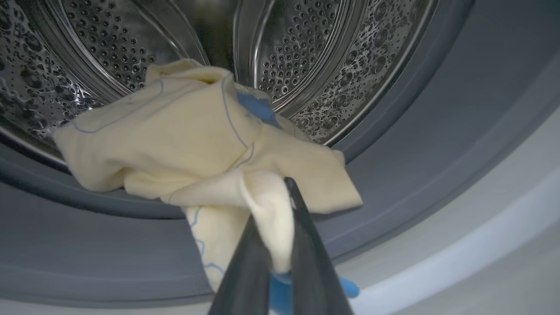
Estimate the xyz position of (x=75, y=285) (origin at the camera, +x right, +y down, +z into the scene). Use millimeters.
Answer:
(-109, 71, 106)

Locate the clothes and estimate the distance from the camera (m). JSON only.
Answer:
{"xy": [175, 131], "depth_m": 0.135}

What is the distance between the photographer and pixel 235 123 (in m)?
0.147

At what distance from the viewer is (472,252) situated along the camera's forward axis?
14.3 cm

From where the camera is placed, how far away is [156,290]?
12.1cm

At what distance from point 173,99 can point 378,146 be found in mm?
138

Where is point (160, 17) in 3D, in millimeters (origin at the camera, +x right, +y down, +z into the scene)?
(-192, -213, 330)

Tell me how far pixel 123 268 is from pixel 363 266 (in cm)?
15.3

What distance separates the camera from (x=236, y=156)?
14.8 centimetres

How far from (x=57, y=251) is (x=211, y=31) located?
1.155 ft

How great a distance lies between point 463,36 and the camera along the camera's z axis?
9.8cm

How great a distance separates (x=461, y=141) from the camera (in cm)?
9.4

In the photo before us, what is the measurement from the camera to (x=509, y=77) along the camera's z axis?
81mm

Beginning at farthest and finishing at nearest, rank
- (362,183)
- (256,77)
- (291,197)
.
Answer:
1. (256,77)
2. (362,183)
3. (291,197)

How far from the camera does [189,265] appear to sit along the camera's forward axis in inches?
4.90

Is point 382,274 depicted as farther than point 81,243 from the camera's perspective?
Yes

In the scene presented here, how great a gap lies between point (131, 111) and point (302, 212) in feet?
0.450

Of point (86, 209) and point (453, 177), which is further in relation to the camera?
point (86, 209)
